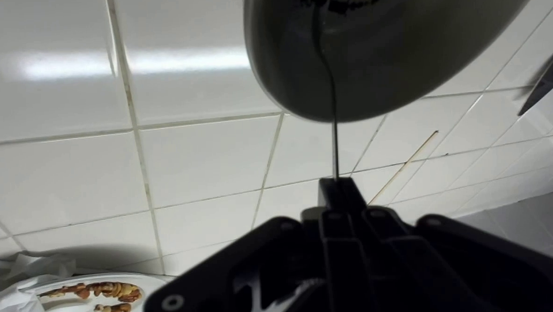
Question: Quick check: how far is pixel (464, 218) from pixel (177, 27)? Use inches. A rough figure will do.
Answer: That's roughly 28 in.

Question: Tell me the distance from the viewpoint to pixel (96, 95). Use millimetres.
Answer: It's 215 mm away.

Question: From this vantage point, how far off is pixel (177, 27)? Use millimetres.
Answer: Somewhere near 195 mm.

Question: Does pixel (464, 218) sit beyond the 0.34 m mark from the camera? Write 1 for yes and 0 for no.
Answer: 1

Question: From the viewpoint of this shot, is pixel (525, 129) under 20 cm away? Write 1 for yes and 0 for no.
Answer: 0

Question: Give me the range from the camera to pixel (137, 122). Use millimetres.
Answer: Somewhere near 241 mm.

